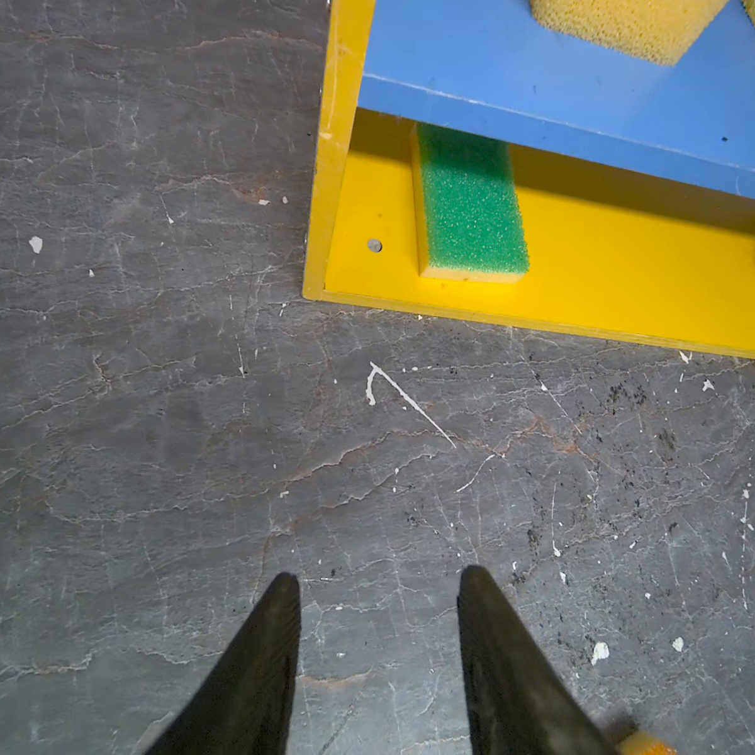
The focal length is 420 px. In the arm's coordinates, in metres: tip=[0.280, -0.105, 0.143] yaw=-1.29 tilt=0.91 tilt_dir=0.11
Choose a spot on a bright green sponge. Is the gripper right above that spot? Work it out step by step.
Bright green sponge: pixel (468, 213)
Going straight down, the gripper lands at: (322, 583)
Error right in the image ≈ 0.081 m
Error up in the image ≈ 0.201 m
Image right, in the arm's axes = (cos(yaw), sin(yaw)) = (cos(-1.29), sin(-1.29)) = (0.277, -0.961)
Image up, in the arm's axes = (-sin(yaw), cos(yaw)) = (0.961, 0.277)
Move = error right * image right + error up * image up = 0.081 * (0.277, -0.961) + 0.201 * (0.961, 0.277) = (0.216, -0.022) m
Goal = tip + move = (0.280, -0.105) + (0.216, -0.022) = (0.496, -0.127) m
Length of the move = sqrt(0.216^2 + (-0.022)^2) = 0.217 m
Lined up (within 0.02 m)? 0.217 >= 0.02, so no
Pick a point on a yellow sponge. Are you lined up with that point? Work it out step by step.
Yellow sponge: pixel (648, 29)
Going straight down, the gripper lands at: (322, 583)
Error right in the image ≈ 0.107 m
Error up in the image ≈ 0.189 m
Image right, in the arm's axes = (cos(yaw), sin(yaw)) = (cos(-1.29), sin(-1.29)) = (0.277, -0.961)
Image up, in the arm's axes = (-sin(yaw), cos(yaw)) = (0.961, 0.277)
Move = error right * image right + error up * image up = 0.107 * (0.277, -0.961) + 0.189 * (0.961, 0.277) = (0.211, -0.050) m
Goal = tip + move = (0.280, -0.105) + (0.211, -0.050) = (0.491, -0.155) m
Length of the move = sqrt(0.211^2 + (-0.050)^2) = 0.217 m
Lined up (within 0.02 m)? 0.217 >= 0.02, so no
